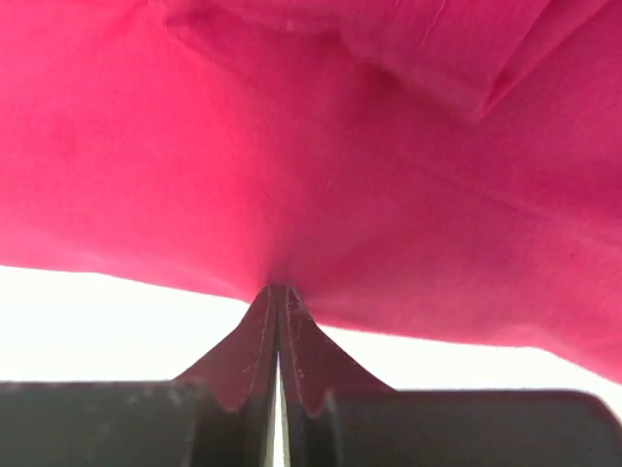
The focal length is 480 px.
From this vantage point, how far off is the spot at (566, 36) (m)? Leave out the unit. 0.085
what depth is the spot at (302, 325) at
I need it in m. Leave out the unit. 0.108
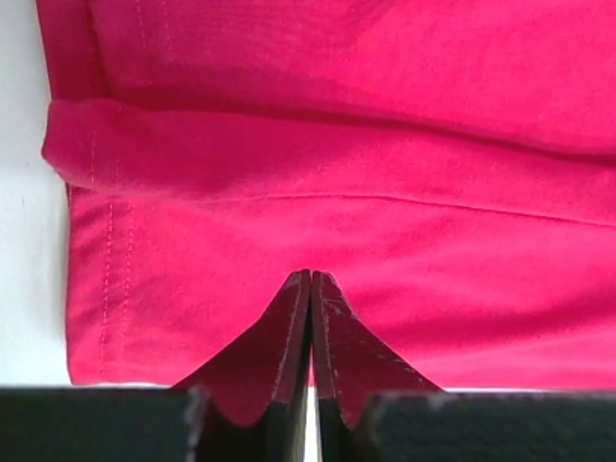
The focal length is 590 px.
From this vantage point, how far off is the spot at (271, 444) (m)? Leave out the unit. 0.054
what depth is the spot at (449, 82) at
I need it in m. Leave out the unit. 0.177
